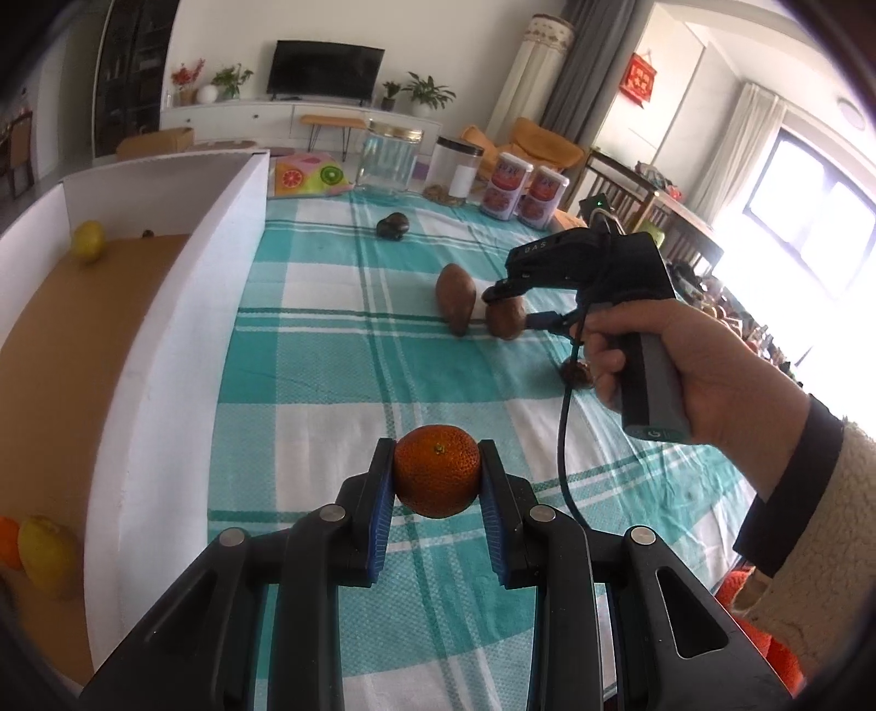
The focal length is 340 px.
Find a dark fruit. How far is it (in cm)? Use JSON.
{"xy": [393, 226], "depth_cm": 39.2}
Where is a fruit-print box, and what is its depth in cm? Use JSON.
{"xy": [310, 175], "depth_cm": 41.9}
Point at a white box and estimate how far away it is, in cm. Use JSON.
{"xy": [165, 350], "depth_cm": 10.7}
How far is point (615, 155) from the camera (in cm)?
204.1
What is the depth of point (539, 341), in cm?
35.0
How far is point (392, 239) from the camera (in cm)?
40.8
